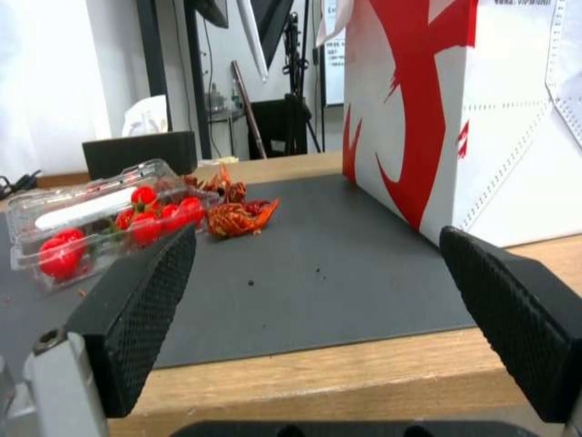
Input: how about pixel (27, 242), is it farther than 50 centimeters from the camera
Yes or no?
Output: No.
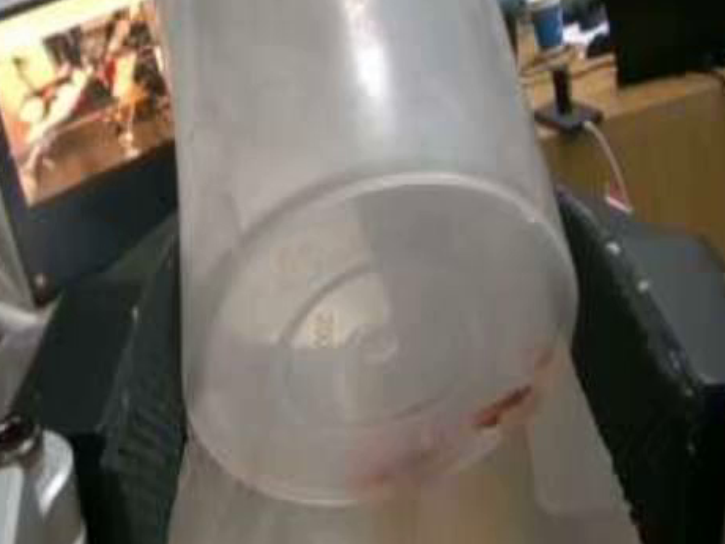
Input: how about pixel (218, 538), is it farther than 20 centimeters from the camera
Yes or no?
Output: Yes.
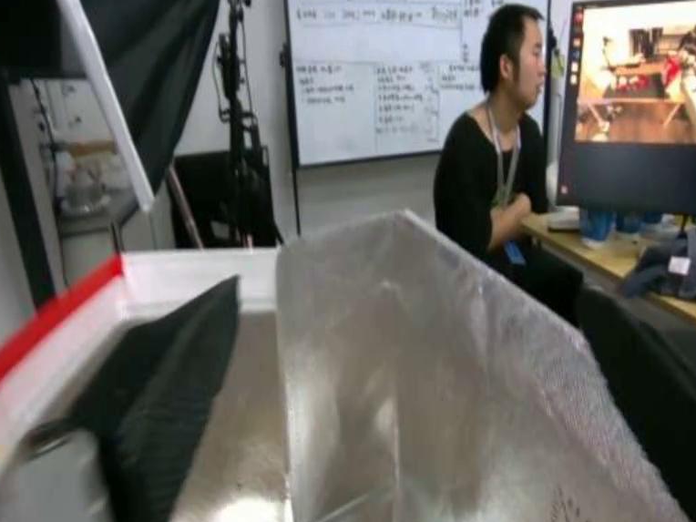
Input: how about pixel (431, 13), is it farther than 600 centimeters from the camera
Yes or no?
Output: No.
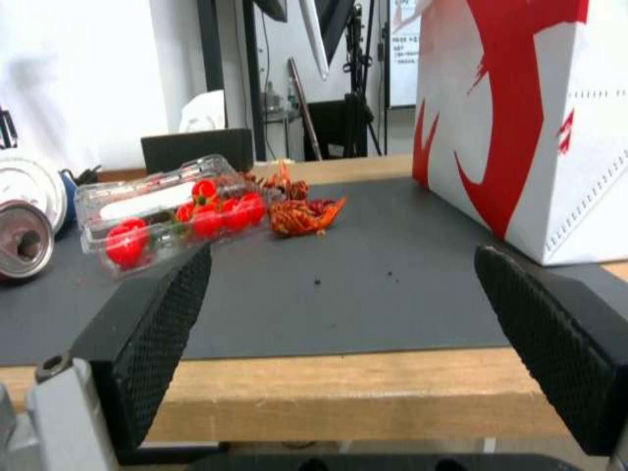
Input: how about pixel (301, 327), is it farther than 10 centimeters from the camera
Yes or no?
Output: Yes.
